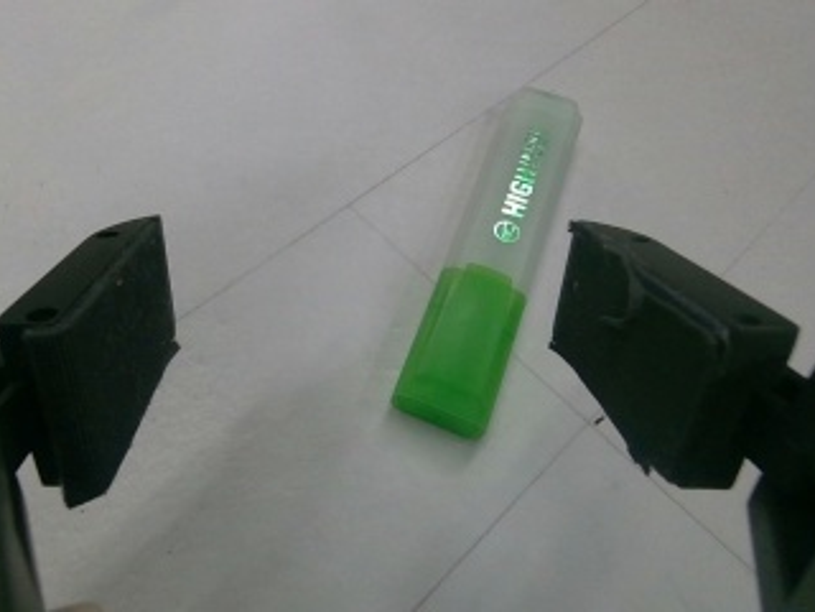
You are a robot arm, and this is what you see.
Would you mind estimating how wide the green highlighter at pixel (x=462, y=348) is?
[1] 0.023 m
[2] 0.048 m
[3] 0.198 m
[4] 0.097 m
Answer: 1
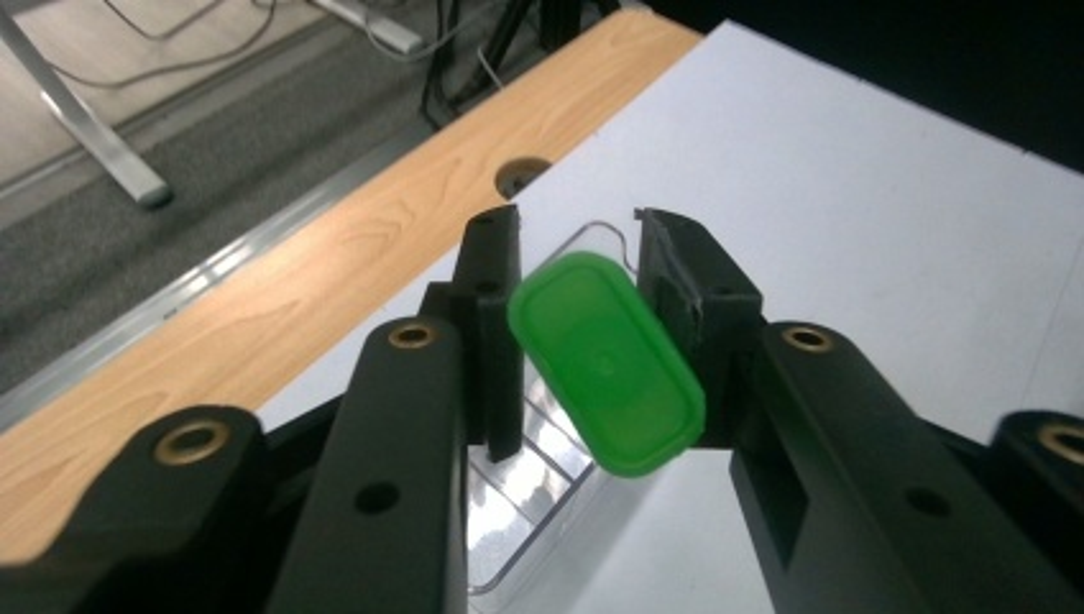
Would you mind estimating how wide the green lid at pixel (x=591, y=338) is?
Answer: 0.018 m.
